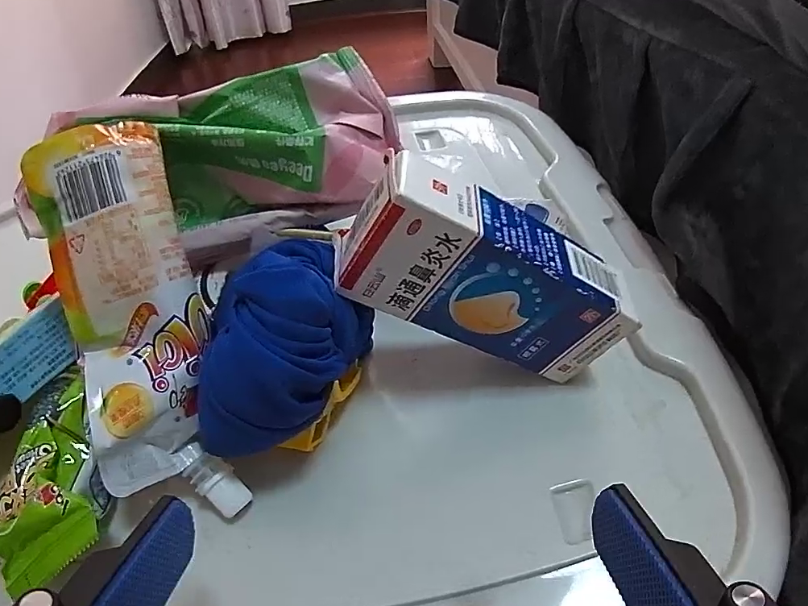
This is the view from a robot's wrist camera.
If the image centre were the origin and the x-axis pointed left, would the green snack wrapper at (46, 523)'s x value be negative or positive?

Positive

Looking at a transparency of this image from the side where it reads correctly, is the green snack wrapper to the left or right?

Left

